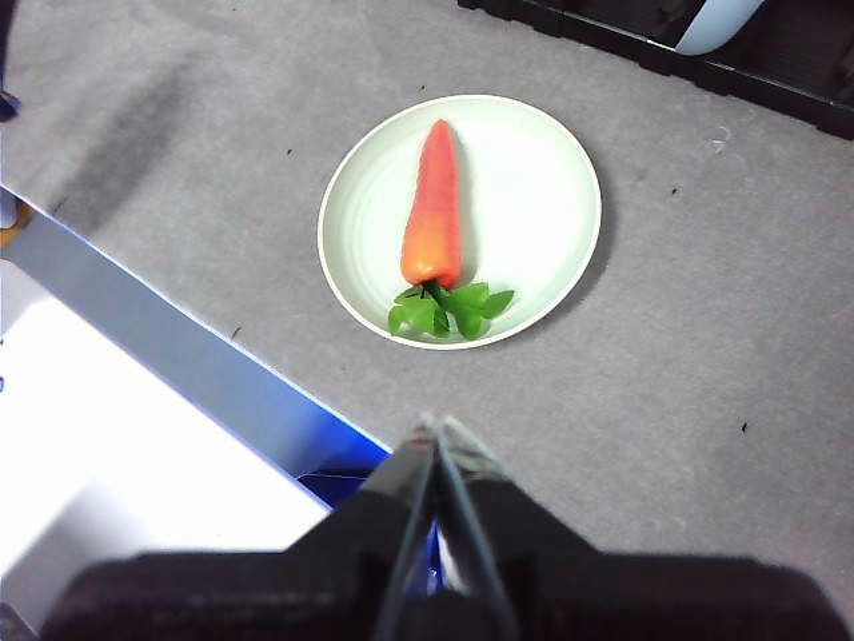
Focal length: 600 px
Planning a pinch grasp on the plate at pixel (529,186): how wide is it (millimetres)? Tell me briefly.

The true width of the plate at pixel (529,186) is 193 millimetres.

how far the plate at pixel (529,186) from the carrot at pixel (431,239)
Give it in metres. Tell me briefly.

Straight-line distance, the plate at pixel (529,186) to the carrot at pixel (431,239): 0.092 metres.

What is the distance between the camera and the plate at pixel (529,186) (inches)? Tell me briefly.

The plate at pixel (529,186) sits 17.1 inches from the camera.

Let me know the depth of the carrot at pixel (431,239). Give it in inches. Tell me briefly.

Looking through the camera, the carrot at pixel (431,239) is about 15.5 inches away.

